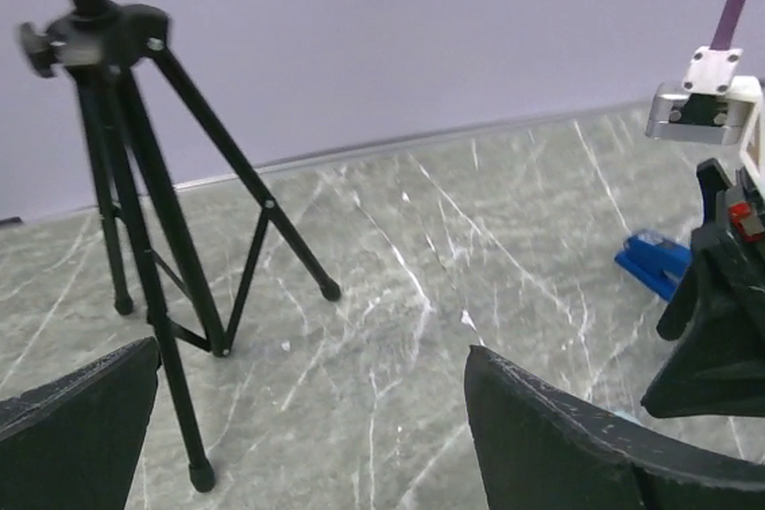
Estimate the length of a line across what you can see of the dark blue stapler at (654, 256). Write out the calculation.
Actual size ≈ 4.8 cm
Opposite edges: (640, 281), (667, 237)
Size in pixels = √((667 - 640)² + (281 - 237)²) = 52 px
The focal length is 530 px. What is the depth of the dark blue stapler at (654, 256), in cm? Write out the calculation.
Distance = focal length × actual size / size in pixels = 530 × 4.8 / 52 = 48.9 cm
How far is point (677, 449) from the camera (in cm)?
7.8
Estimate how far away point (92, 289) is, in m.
0.576
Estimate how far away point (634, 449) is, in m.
0.076
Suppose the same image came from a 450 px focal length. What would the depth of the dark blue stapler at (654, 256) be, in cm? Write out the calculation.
Distance = focal length × actual size / size in pixels = 450 × 4.8 / 52 = 41.5 cm
